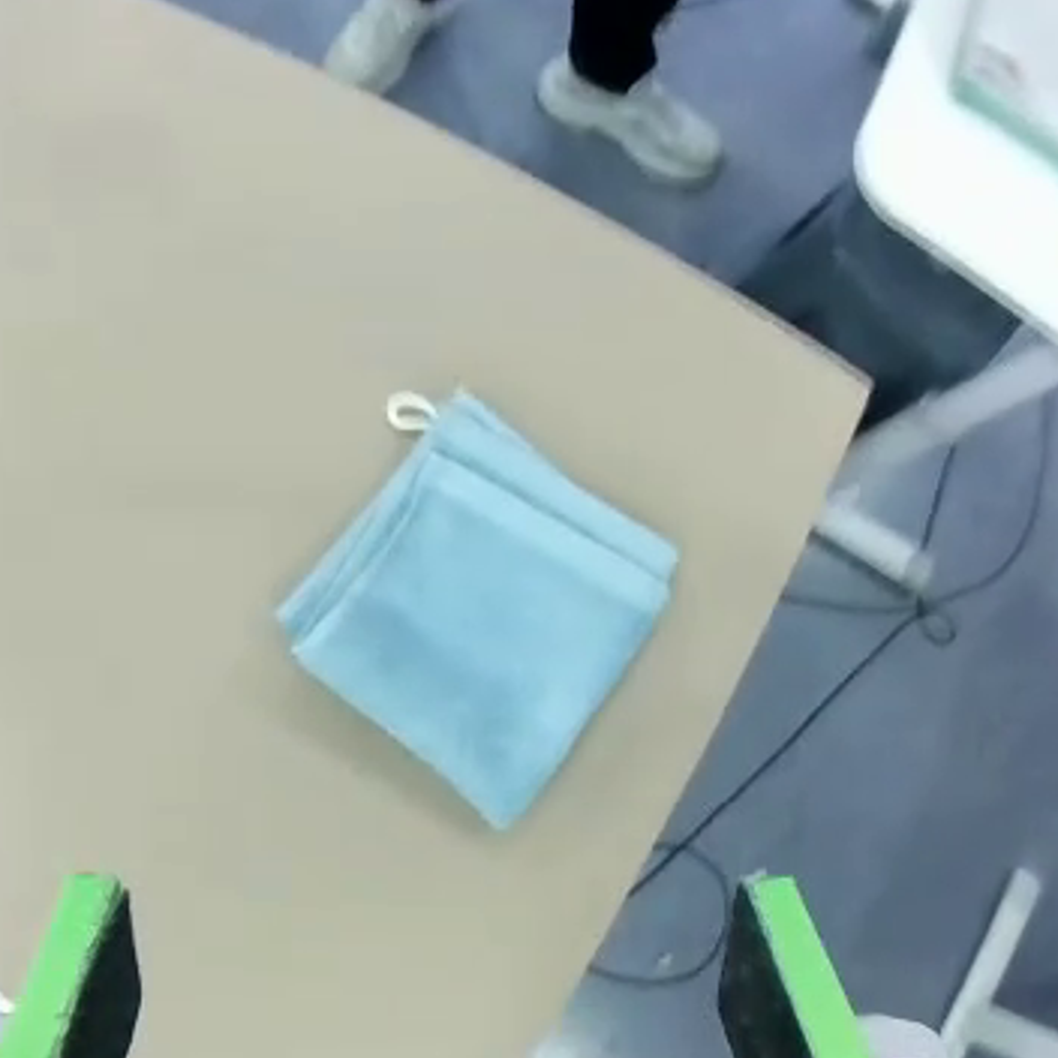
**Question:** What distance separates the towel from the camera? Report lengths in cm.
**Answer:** 61.0 cm

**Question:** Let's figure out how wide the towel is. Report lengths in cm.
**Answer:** 17.1 cm

